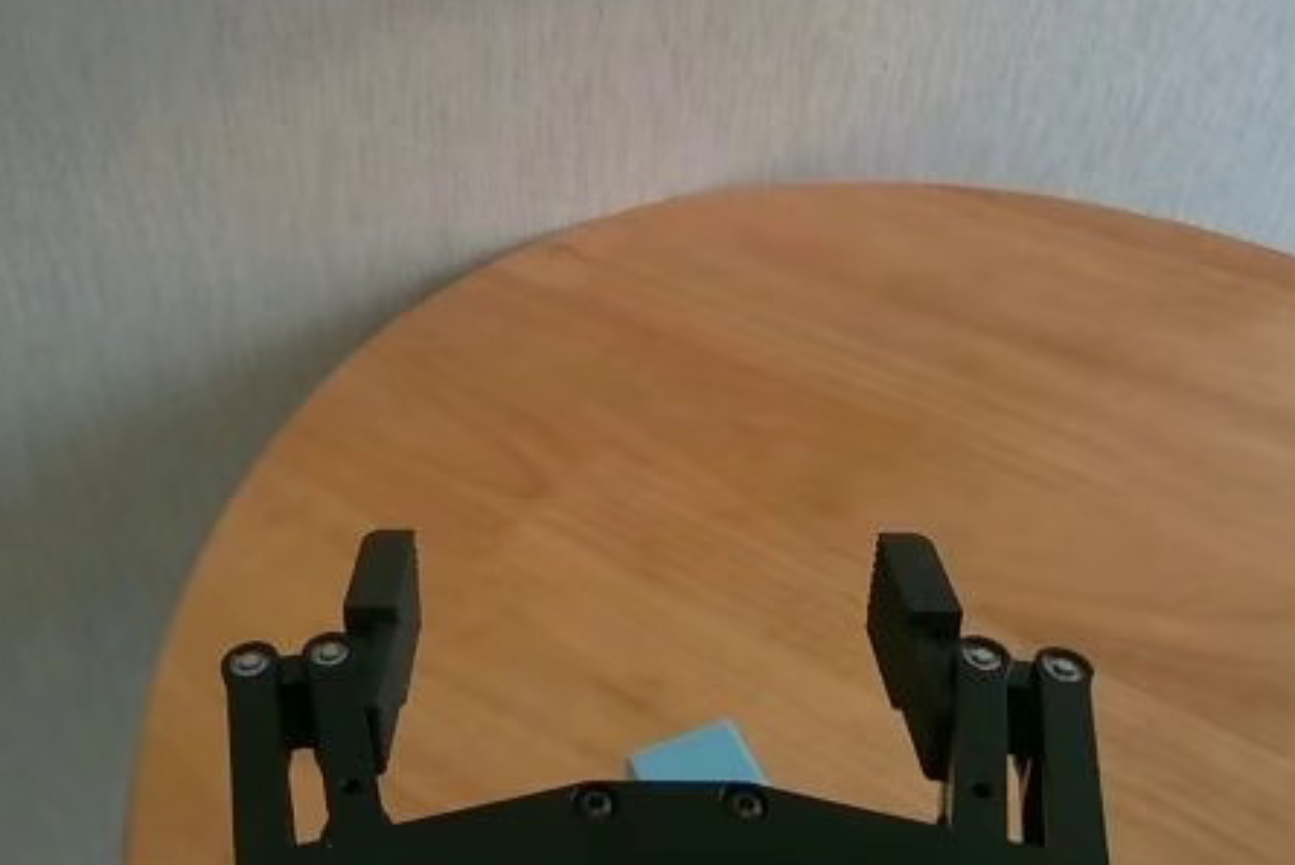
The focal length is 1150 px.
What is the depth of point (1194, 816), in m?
0.318
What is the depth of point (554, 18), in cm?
50.5
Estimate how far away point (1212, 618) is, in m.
0.376
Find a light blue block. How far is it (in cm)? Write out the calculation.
Pixel: (708, 758)
Edge pixels: (642, 748), (749, 753)
Size in the image = sqrt((749 - 642)^2 + (753 - 748)^2) = 107 px
Real size: about 2.8 cm
Depth = focal length * real size / size in the image = 1150 * 2.8 / 107 = 30.1 cm
